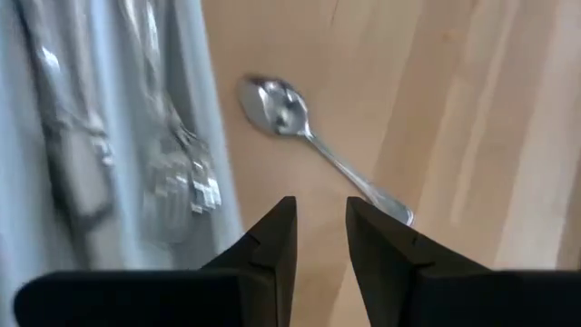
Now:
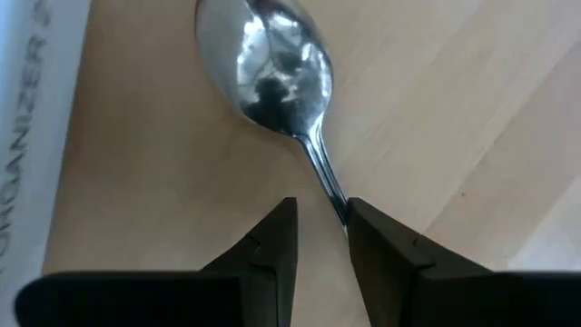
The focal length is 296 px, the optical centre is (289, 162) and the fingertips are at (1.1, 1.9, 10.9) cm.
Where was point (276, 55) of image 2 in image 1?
[280, 102]
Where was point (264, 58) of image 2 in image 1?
[273, 105]
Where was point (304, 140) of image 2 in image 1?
[303, 134]
